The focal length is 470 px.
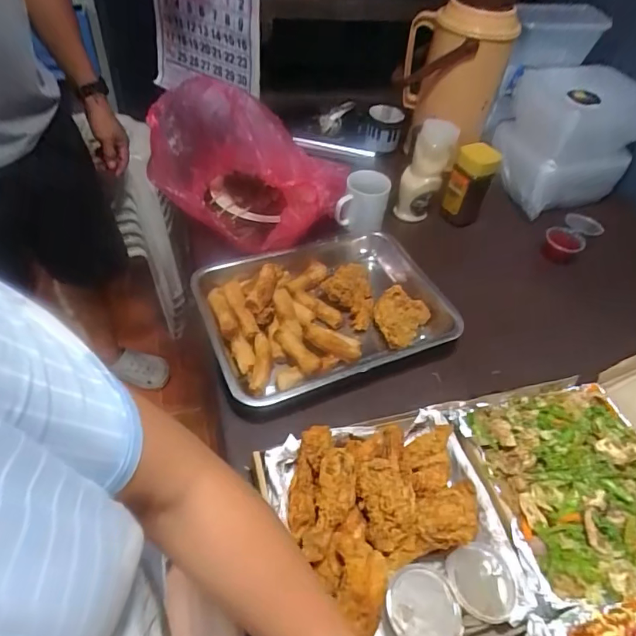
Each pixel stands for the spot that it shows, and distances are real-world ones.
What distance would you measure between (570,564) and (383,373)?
2.821 feet

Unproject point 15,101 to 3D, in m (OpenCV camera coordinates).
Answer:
(-0.509, -0.365, 0.784)

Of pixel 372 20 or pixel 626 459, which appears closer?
pixel 626 459

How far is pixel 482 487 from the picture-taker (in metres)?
0.522

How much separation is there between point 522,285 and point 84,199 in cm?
110.7

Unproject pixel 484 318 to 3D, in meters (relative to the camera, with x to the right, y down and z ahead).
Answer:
(0.433, 0.001, 1.214)

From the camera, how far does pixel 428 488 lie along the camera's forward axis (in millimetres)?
502

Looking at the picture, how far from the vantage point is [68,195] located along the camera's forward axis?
1160 millimetres

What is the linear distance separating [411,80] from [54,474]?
0.926m

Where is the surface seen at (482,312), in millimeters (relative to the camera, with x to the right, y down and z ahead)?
(431, -15, 1217)

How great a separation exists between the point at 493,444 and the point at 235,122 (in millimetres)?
619

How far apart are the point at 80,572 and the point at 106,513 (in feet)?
0.103

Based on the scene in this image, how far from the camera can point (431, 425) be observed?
583 millimetres

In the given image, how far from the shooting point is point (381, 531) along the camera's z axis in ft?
1.498

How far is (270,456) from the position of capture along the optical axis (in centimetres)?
51.5

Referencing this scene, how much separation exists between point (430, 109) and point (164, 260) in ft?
2.891

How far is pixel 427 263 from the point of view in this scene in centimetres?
101.8

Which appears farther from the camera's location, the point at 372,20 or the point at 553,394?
the point at 372,20

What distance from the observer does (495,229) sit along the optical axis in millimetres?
939

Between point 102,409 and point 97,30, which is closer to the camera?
point 102,409

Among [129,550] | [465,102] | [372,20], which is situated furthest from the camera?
[372,20]

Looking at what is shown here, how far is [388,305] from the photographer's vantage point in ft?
2.383

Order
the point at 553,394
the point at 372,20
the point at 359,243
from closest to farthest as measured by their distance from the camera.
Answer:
the point at 553,394
the point at 359,243
the point at 372,20
